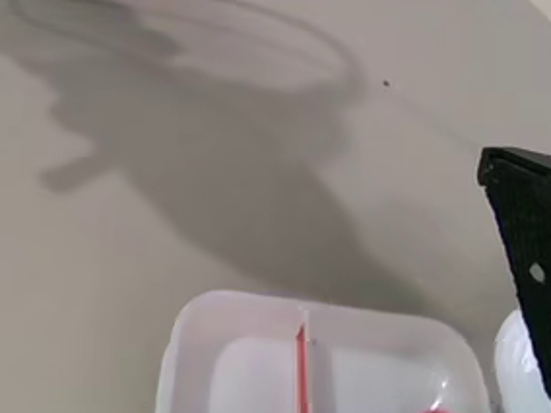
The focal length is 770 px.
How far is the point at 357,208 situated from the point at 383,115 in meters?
0.058

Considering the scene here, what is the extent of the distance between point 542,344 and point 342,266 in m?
0.170

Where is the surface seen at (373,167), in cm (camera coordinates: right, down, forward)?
(3.7, -1.5, 30.1)

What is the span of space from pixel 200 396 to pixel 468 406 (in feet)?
0.243

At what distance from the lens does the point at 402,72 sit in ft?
1.144

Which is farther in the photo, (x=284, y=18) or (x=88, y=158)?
(x=284, y=18)

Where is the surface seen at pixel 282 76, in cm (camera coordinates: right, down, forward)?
(0.3, -5.7, 33.5)

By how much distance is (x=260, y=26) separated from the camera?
0.361 metres

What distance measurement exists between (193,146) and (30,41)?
9.9 centimetres

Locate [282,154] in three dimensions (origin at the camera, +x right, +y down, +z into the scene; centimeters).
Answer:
(0.2, -2.1, 29.9)

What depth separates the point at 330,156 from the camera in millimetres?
302

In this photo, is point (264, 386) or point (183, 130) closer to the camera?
point (264, 386)

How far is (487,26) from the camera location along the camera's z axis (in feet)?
1.270

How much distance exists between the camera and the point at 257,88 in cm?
32.7

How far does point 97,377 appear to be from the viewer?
0.222 meters

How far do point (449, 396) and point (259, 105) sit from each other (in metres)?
0.140

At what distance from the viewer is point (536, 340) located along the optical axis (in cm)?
9.6

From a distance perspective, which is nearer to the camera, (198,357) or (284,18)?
(198,357)

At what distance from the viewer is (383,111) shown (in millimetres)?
327

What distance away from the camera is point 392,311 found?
25.6cm

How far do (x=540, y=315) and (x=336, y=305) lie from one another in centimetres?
16.0
